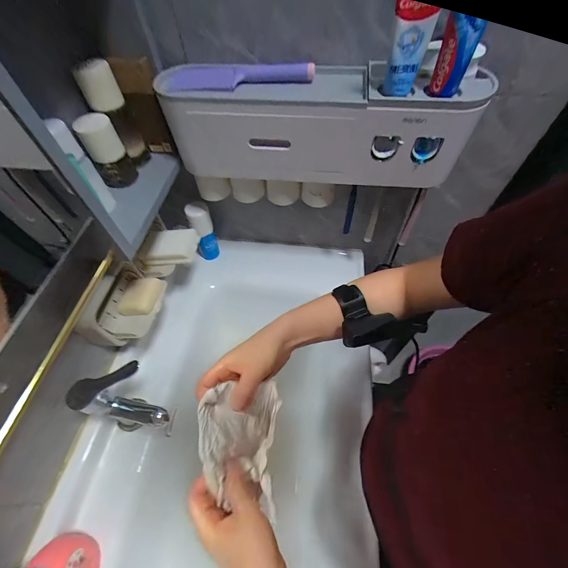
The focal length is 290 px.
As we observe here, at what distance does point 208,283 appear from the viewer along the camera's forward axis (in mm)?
733

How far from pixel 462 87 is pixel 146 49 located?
1.416 ft

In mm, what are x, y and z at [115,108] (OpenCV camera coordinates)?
(-256, -266, 433)

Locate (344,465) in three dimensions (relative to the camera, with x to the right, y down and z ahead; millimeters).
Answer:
(117, 351, 553)

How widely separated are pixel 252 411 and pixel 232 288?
18.36 inches

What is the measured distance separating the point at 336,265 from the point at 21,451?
704 millimetres

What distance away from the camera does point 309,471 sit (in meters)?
0.552

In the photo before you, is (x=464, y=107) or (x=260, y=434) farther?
(x=464, y=107)

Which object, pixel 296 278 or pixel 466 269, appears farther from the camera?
pixel 296 278

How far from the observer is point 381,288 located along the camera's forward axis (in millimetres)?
400

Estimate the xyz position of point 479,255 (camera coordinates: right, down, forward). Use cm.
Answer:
(20.5, -3.0, 29.9)

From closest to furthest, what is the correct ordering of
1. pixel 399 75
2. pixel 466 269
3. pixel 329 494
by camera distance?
pixel 466 269 < pixel 399 75 < pixel 329 494

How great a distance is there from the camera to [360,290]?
40.4cm

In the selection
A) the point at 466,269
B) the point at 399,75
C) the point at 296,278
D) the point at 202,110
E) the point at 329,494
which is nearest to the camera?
the point at 466,269

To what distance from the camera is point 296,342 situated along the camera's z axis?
14.66 inches

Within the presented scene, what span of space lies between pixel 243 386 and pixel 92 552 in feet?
1.329

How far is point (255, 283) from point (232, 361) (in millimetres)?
411

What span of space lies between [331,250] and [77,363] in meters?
0.617

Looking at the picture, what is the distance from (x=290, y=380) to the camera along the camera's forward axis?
61.9 cm

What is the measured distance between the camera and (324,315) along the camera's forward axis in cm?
38.3

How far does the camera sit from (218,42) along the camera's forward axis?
0.441 meters

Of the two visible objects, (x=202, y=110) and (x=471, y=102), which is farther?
(x=202, y=110)

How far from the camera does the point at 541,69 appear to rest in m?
0.393
